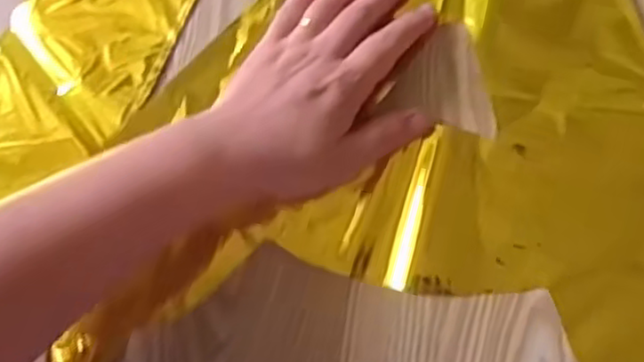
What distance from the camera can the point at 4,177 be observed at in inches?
17.65

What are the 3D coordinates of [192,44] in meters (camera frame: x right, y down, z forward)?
(-0.077, -0.084, 0.433)

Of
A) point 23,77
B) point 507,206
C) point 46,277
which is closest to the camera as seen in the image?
point 46,277

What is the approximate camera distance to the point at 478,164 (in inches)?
15.17

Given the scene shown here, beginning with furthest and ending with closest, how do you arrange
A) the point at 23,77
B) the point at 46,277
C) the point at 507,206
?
the point at 23,77
the point at 507,206
the point at 46,277

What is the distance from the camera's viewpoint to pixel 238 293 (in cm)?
40.0

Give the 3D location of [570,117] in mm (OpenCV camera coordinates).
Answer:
(146, -37, 379)

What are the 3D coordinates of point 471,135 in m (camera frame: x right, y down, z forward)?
(0.089, -0.027, 0.389)

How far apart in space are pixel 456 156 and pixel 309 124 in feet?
0.29

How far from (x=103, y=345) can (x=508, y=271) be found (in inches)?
9.06

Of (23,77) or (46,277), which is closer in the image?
(46,277)

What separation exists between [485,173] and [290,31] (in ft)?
0.46

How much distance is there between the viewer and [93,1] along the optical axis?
1.469 ft

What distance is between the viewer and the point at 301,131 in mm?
365

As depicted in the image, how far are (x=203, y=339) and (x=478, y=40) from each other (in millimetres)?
232

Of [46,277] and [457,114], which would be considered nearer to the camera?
[46,277]

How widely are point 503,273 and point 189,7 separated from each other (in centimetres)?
25.2

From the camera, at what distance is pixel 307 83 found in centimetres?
37.6

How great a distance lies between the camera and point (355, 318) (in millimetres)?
387

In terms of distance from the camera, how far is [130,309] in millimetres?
417

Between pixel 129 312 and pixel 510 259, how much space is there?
0.22 meters

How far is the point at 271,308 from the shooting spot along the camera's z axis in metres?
0.40
